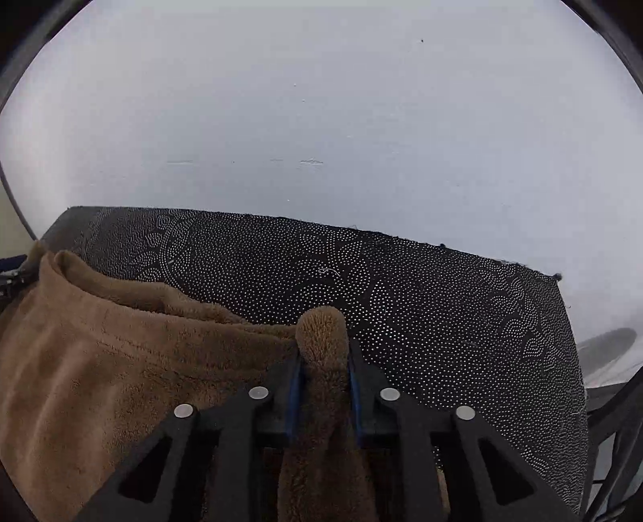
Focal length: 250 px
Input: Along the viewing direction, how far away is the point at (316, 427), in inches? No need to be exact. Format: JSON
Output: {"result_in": 3}
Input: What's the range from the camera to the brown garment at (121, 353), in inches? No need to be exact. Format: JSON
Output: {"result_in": 5}
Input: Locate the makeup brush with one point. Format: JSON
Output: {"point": null}
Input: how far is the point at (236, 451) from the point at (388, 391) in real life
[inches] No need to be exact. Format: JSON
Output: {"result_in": 2}
